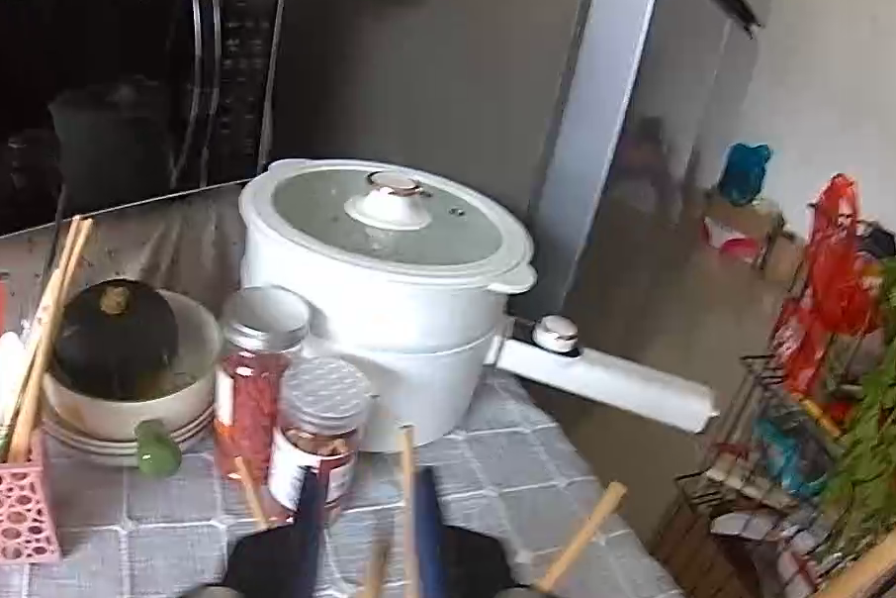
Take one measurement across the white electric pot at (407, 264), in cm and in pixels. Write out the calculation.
Physical size ≈ 19.9 cm
Edge pixels: (365, 431), (531, 242)
Apparent size = √((531 − 365)² + (431 − 242)²) = 252 px
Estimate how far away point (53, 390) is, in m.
0.397
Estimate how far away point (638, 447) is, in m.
1.062
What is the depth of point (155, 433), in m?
0.392
